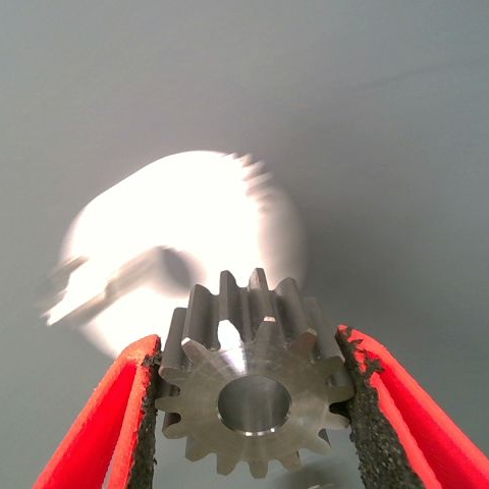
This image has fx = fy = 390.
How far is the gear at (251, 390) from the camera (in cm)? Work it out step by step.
Actual size ≈ 4.2 cm
Edge pixels: (221, 274), (270, 458)
Size in pixels = √((270 − 221)² + (458 − 274)²) = 190 px
Distance from the camera = focal length × actual size ÷ size in pixels = 390 × 4.2 ÷ 190 = 8.6 cm
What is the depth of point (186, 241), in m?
0.24
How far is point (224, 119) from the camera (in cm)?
22.9
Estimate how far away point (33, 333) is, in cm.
25.9
